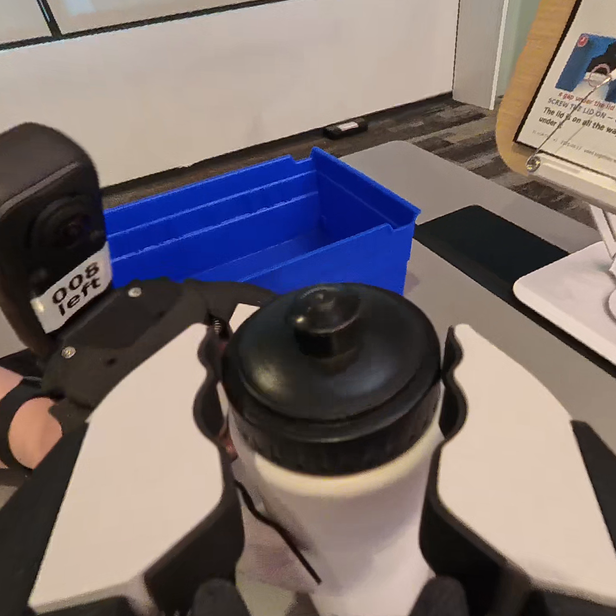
Am I right that pixel 472,78 is closer to the camera than the lid @ 334,393, or not? Write 1 for yes and 0 for no.
0

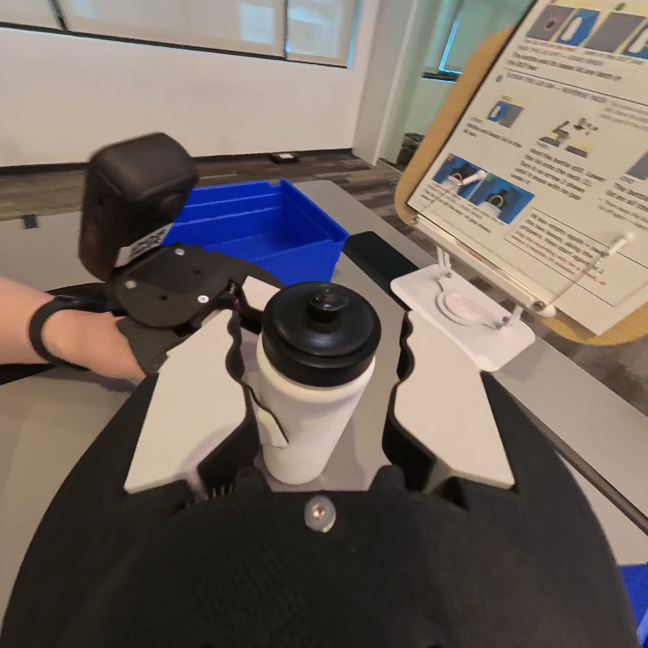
Am I right that the white stand @ 466,315 is closer to the camera than pixel 80,42, or not? Write 1 for yes and 0 for no.
1

